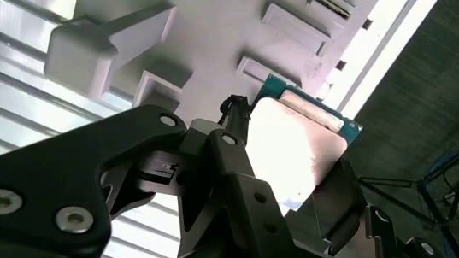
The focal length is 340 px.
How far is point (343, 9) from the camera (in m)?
0.25
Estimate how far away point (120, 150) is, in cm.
8.7
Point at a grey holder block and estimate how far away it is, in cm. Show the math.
Location: (304, 34)
Endpoints: (266, 11), (324, 46)
Apparent size = √((324 − 266)² + (46 − 11)²) = 68 px
True size ≈ 5.4 cm
Depth = focal length × true size / apparent size = 340 × 5.4 / 68 = 27.0 cm
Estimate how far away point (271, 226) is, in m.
0.08
